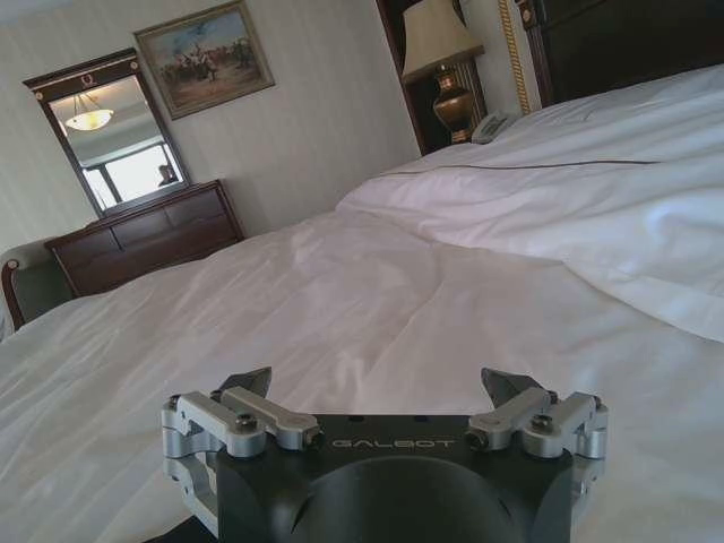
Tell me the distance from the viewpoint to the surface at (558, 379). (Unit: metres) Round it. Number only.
0.3
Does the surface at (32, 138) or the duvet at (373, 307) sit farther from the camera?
surface at (32, 138)
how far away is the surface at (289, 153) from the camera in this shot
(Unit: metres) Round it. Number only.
3.4
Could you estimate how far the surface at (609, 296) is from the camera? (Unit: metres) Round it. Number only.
0.4
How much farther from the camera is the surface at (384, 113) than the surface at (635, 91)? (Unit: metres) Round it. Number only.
2.2
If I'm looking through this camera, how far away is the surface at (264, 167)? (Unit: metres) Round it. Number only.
3.4
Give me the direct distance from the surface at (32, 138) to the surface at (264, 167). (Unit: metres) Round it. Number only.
1.6
